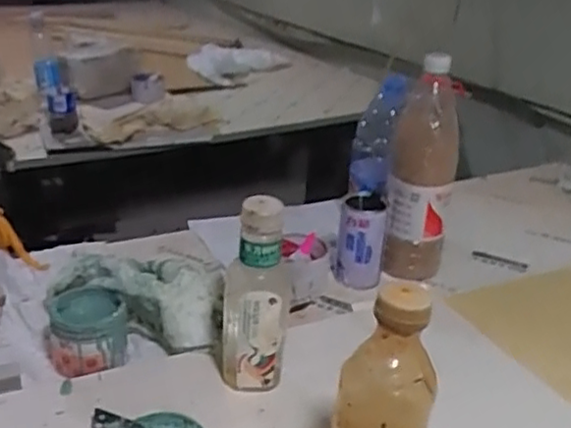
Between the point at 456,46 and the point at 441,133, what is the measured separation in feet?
2.217

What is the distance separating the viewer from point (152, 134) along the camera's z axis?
57.70 inches

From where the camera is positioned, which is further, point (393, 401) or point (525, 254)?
point (525, 254)

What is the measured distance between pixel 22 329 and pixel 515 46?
1061 millimetres

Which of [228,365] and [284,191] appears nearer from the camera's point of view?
[228,365]

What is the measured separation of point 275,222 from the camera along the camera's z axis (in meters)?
0.622

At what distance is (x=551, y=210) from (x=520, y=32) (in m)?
0.377

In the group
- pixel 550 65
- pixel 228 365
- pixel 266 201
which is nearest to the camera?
pixel 266 201

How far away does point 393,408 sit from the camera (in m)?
0.490

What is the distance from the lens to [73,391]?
2.193 ft

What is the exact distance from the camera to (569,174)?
4.123 feet

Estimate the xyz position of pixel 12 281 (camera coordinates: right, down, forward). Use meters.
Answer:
(-0.370, 0.091, 0.886)

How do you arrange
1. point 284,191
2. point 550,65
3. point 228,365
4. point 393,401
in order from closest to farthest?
point 393,401 < point 228,365 < point 550,65 < point 284,191

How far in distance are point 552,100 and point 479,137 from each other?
0.533 feet

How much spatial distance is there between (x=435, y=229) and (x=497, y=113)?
0.588m

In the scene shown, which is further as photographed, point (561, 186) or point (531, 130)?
point (531, 130)

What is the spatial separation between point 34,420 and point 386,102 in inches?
25.73

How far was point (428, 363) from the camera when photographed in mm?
495

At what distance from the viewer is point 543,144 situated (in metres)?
1.465

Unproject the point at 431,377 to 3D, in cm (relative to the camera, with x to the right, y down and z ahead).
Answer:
(10.8, 12.1, 50.0)

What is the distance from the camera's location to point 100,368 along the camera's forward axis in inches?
28.04

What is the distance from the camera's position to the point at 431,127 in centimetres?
85.5

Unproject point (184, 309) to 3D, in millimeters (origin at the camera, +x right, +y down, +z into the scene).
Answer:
(-114, 107, 743)
